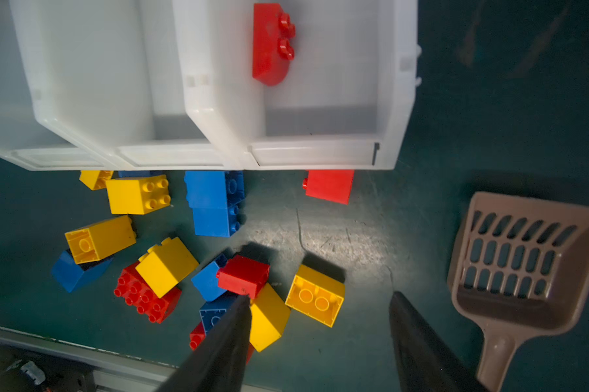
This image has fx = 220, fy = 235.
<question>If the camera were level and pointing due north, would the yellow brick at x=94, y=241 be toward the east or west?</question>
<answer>West</answer>
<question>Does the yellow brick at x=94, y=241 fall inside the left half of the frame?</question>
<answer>Yes</answer>
